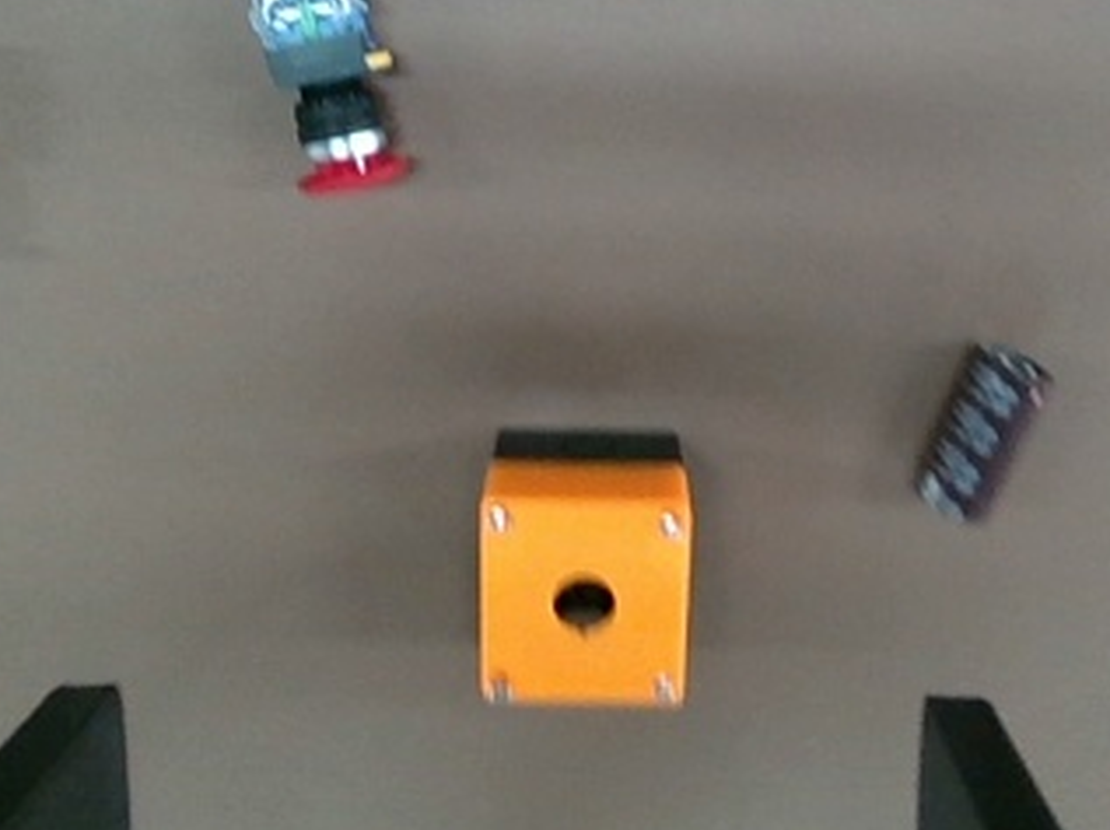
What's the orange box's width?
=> 0.071 metres.
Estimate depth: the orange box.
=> 0.465 metres.
